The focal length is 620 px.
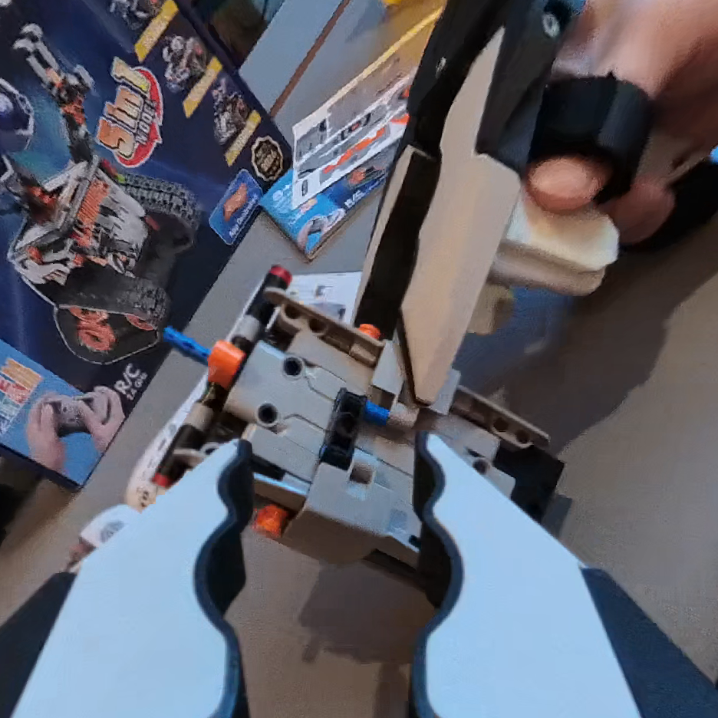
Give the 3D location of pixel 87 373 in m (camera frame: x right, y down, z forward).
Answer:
(-0.194, 0.015, 0.443)

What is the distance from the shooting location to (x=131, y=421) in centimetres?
45.8

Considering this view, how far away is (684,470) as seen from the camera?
19.7 cm

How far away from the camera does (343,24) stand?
0.662 m

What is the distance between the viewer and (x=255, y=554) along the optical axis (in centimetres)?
28.9

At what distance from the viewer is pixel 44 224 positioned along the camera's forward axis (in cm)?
41.8

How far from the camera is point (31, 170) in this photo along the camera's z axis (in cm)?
41.2

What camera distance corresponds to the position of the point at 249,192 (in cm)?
52.1

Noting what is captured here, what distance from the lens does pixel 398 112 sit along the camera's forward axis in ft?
1.552

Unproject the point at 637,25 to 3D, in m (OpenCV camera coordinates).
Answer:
(0.079, -0.091, 0.207)

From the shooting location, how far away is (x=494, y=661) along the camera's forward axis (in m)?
0.072
